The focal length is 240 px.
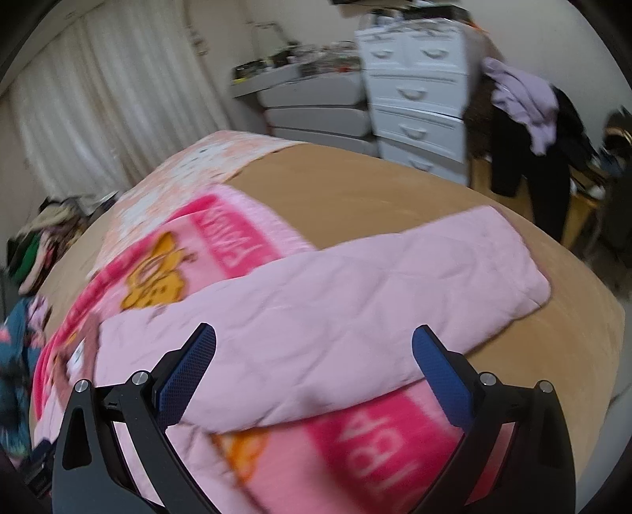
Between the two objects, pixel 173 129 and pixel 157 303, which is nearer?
pixel 157 303

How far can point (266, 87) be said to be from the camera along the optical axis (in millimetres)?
1566

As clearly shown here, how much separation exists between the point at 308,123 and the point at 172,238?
1397mm

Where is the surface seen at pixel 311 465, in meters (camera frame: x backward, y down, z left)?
(-0.136, 0.158, 0.002)

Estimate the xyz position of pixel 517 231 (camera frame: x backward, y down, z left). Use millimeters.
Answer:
(-225, -36, -256)

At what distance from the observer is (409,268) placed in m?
0.215

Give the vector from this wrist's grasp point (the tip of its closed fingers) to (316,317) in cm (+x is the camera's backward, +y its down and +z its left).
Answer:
(-6.6, 1.1, -0.1)

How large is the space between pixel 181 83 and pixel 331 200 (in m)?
2.523

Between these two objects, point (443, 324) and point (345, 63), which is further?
point (345, 63)

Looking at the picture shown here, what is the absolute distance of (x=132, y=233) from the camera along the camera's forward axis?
0.555m

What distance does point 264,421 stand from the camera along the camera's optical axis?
145 millimetres

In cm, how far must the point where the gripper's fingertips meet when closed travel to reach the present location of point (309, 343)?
5.7

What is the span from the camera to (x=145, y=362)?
0.195 meters

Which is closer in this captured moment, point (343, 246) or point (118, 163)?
point (343, 246)

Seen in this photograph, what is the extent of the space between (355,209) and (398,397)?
0.248m

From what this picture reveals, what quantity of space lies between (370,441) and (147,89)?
9.168 feet

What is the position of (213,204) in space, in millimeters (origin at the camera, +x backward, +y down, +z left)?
(-440, -108, 199)

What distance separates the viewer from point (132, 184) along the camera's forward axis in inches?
72.71

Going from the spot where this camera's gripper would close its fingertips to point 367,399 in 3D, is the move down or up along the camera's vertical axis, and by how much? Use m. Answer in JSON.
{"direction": "down", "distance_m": 0.065}

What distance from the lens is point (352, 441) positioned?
14.4 cm

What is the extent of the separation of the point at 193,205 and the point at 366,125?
3.394 ft

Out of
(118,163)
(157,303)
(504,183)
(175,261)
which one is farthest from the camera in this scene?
(118,163)

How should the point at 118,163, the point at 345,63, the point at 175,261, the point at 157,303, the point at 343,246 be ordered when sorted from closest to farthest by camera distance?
the point at 343,246, the point at 157,303, the point at 175,261, the point at 345,63, the point at 118,163

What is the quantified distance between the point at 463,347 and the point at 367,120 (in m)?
1.242

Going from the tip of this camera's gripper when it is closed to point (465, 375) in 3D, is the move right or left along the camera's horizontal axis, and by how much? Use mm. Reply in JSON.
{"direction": "right", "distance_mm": 51}

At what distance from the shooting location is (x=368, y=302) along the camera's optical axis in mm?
198

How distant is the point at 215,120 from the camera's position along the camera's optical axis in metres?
2.100
